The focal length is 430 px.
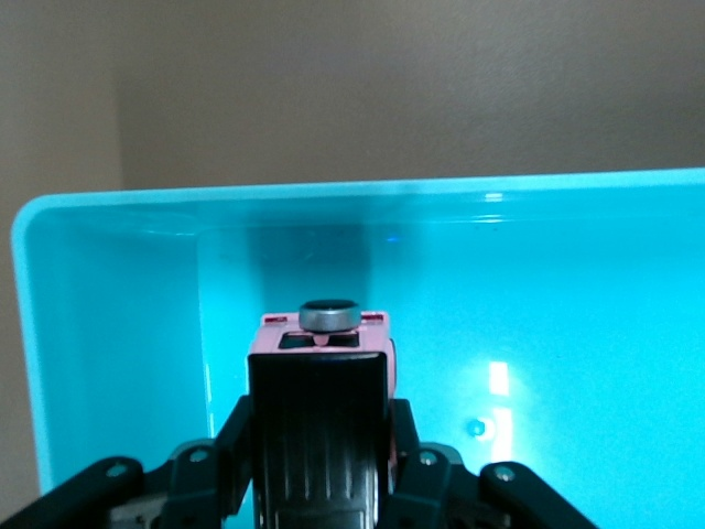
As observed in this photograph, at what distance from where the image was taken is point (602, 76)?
20.3 centimetres

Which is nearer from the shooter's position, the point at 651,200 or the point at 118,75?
the point at 651,200

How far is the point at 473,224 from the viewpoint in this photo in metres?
0.214

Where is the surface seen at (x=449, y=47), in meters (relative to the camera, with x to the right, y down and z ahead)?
(0.047, -0.108, 0.209)

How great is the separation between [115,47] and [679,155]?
292 mm

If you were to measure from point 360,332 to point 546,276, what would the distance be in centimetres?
12.1

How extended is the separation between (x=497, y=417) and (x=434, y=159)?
138mm

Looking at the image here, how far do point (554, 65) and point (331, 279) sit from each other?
152mm

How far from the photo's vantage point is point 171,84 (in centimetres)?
22.4

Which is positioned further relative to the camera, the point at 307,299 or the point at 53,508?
the point at 307,299

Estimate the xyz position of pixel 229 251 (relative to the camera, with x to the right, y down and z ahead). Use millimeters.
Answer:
(-68, -8, 229)

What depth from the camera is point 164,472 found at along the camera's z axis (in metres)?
0.116

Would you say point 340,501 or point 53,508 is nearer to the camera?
point 53,508

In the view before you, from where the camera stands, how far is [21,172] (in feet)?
0.781

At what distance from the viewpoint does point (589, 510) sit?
0.733 ft

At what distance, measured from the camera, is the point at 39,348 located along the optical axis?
13.4 cm

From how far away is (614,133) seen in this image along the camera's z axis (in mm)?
205

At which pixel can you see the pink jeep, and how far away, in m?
[376,334], 0.137 m
